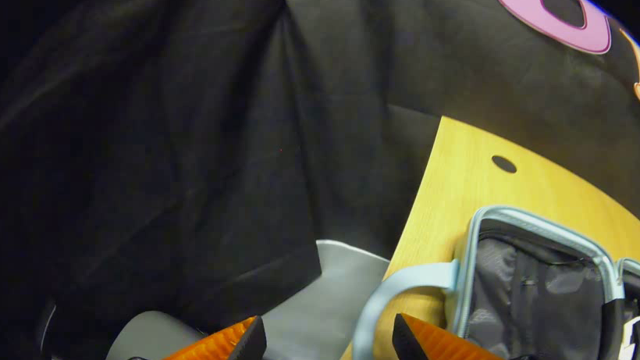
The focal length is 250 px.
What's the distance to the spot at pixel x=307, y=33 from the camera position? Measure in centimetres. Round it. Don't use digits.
fifty centimetres

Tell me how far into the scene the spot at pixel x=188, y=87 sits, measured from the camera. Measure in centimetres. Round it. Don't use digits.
thirty-seven centimetres

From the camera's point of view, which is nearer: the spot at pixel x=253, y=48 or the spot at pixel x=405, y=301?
the spot at pixel x=405, y=301

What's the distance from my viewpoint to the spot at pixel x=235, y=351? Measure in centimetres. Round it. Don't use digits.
eight centimetres

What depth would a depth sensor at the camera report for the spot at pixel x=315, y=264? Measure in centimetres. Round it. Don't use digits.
eighty-one centimetres

